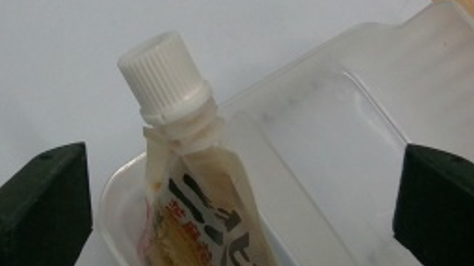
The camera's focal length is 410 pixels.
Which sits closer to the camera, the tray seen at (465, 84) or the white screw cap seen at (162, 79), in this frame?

Of the tray seen at (465, 84) and the white screw cap seen at (162, 79), nearest the camera position is the white screw cap.

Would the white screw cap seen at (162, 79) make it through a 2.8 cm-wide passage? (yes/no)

yes

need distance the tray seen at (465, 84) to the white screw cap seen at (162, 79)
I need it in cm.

The direct distance between the tray seen at (465, 84) and the white screw cap seen at (162, 79) works out to 23.5 cm.

